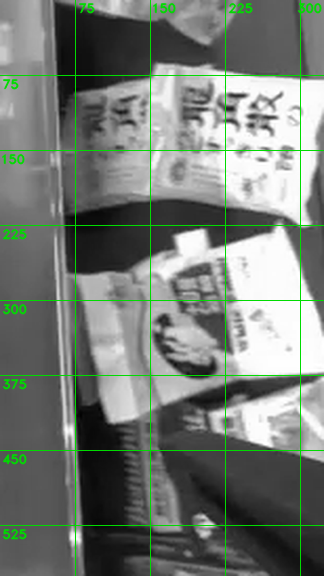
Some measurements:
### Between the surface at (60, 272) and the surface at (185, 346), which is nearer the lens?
the surface at (60, 272)

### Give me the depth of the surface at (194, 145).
657 mm

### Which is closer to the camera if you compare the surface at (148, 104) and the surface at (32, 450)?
the surface at (32, 450)

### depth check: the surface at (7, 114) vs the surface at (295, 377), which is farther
the surface at (295, 377)

